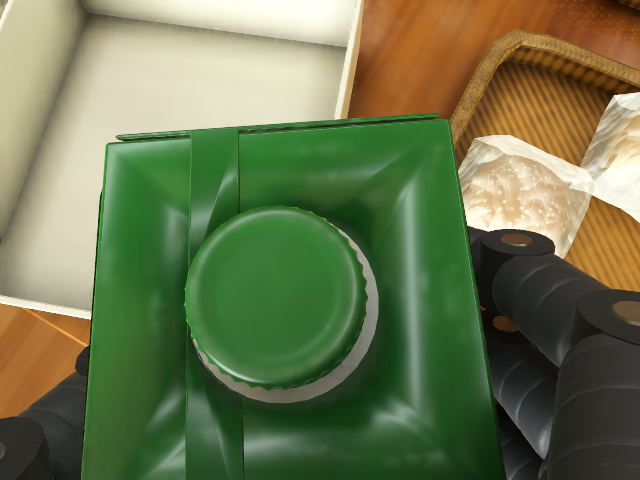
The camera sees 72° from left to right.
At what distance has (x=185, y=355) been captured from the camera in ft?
0.238

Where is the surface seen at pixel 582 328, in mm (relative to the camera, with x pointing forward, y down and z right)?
(71, 14, 43)

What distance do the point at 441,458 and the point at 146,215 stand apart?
0.211 feet

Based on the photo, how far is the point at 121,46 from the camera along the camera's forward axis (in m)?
0.520

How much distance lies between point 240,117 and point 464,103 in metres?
0.241

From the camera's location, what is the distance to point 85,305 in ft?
1.440

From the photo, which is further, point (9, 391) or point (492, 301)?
point (9, 391)

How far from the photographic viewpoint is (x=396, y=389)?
70 mm

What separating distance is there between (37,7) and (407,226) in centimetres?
54.4

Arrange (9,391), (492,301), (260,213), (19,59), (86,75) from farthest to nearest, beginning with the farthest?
(9,391) > (86,75) > (19,59) > (492,301) > (260,213)

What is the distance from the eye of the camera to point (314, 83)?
1.646 ft

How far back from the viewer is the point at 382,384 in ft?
0.232

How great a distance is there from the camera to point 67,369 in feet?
3.793

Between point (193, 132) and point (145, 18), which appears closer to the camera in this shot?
point (193, 132)

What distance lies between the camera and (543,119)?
484 mm

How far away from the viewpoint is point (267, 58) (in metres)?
0.512

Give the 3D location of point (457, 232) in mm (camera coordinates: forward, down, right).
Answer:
(77, -1, 24)

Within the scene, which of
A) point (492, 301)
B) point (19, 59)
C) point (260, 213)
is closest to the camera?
point (260, 213)

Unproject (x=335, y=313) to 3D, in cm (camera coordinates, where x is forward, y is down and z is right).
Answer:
(6.0, 1.0, 0.2)

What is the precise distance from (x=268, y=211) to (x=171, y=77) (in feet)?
1.668

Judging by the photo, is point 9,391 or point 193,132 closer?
point 193,132

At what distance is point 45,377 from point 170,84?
3.305 ft
